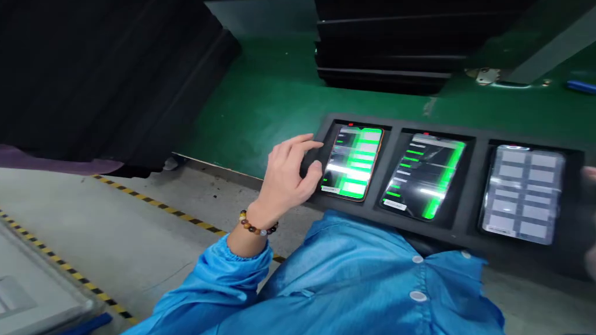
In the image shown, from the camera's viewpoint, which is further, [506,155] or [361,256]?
[361,256]

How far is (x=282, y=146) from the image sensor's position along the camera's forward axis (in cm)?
27.5

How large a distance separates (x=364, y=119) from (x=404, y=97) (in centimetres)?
11.2

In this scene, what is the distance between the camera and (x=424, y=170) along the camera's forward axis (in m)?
0.27

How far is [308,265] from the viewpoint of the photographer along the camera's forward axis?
1.295ft

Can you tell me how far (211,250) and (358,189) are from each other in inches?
10.71

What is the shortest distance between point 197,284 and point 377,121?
44.4 cm

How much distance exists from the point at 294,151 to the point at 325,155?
0.09m

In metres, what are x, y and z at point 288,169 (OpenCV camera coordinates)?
(-0.013, 0.003, 0.254)

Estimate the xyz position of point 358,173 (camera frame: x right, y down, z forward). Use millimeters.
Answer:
(100, 13, 292)

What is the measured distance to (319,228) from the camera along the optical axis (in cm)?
47.9

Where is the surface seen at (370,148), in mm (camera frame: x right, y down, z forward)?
(123, -42, 297)

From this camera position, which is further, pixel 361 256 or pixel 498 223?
pixel 361 256

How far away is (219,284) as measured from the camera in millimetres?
278

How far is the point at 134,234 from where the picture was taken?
5.235 feet

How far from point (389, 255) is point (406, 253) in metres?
0.04

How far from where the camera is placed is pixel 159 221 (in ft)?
4.93

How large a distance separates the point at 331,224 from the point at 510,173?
36.7 cm

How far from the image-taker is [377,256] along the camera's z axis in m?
0.35

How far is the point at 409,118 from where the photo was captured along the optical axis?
1.006ft
